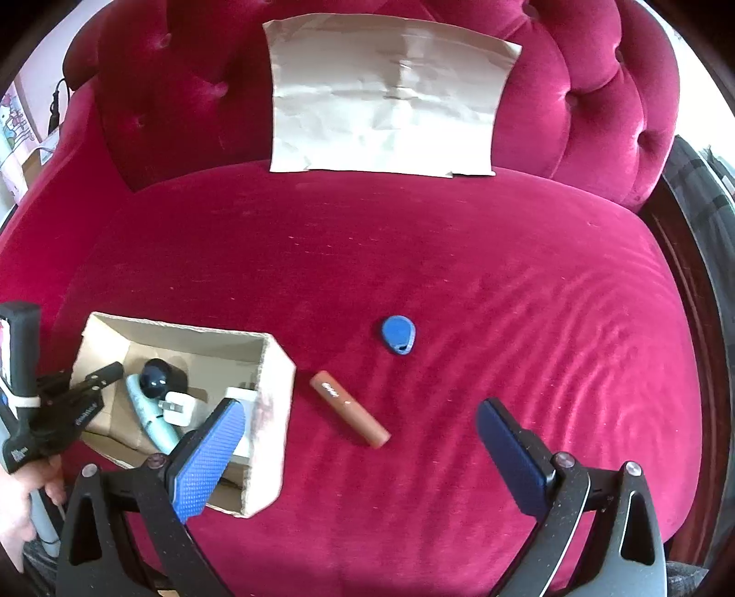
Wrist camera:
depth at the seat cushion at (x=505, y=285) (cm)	24.9
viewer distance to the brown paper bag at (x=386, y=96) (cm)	26.1
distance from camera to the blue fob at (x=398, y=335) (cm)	23.2
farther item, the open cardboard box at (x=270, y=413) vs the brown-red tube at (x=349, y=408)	brown-red tube
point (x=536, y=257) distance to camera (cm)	26.0
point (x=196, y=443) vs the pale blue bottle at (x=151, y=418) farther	pale blue bottle at (x=151, y=418)
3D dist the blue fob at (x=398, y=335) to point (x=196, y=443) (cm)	18.1
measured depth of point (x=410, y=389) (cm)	21.8
